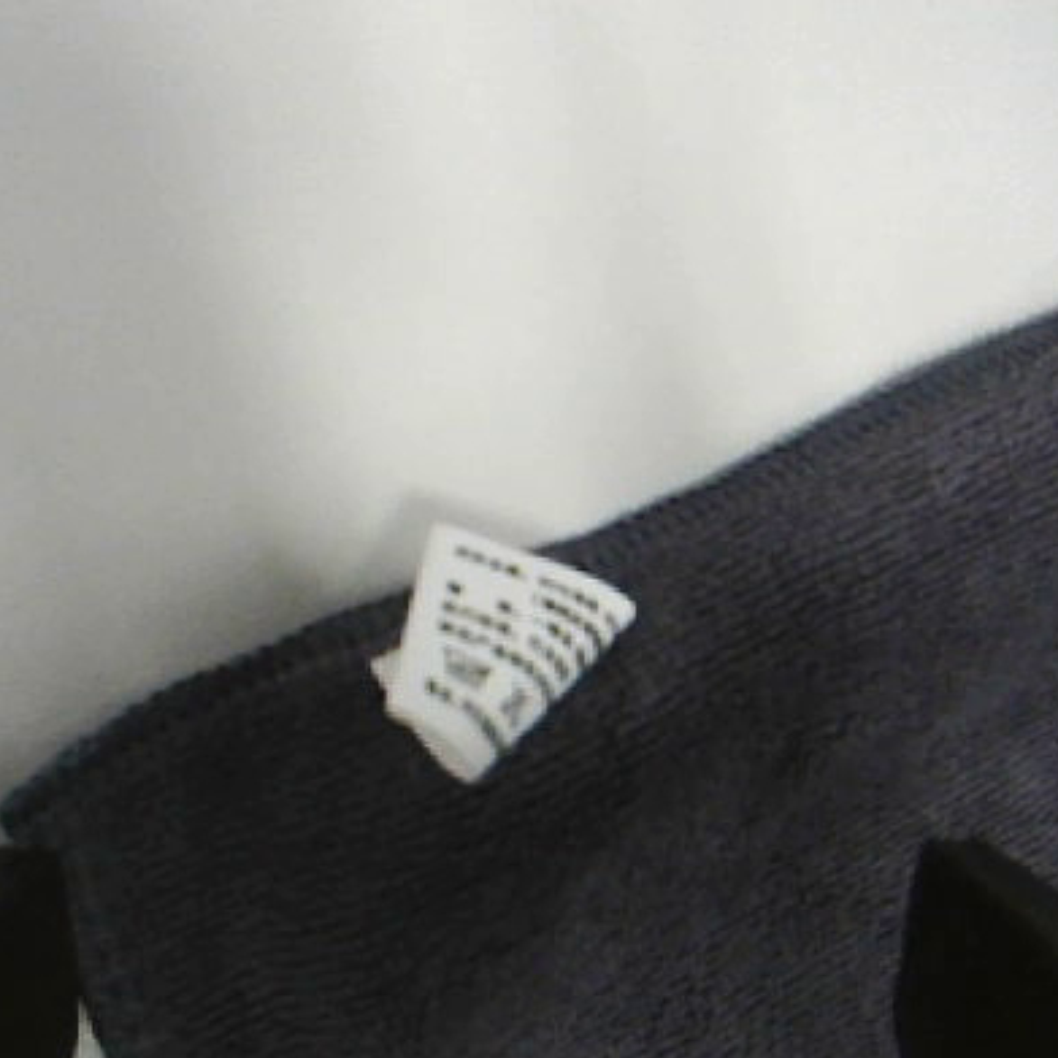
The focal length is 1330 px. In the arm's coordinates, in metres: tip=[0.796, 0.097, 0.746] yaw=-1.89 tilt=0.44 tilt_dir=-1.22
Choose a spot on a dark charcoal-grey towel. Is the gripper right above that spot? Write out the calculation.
Dark charcoal-grey towel: pixel (539, 1029)
Going straight down, the gripper lands at: (432, 894)
Offset right in the image ≈ 0.012 m
Offset up in the image ≈ -0.016 m
Image right, in the arm's axes = (cos(yaw), sin(yaw)) = (cos(-1.89), sin(-1.89)) = (-0.314, -0.949)
Image up, in the arm's axes = (-sin(yaw), cos(yaw)) = (0.949, -0.314)
Move = offset right * image right + offset up * image up = 0.012 * (-0.314, -0.949) + (-0.016) * (0.949, -0.314) = (-0.019, -0.006) m
Goal = tip + move = (0.796, 0.097) + (-0.019, -0.006) = (0.777, 0.091) m
Distance to move = sqrt((-0.019)^2 + (-0.006)^2) = 0.01992 m
Lined up (within 0.02 m)? 0.01992 < 0.02, so yes
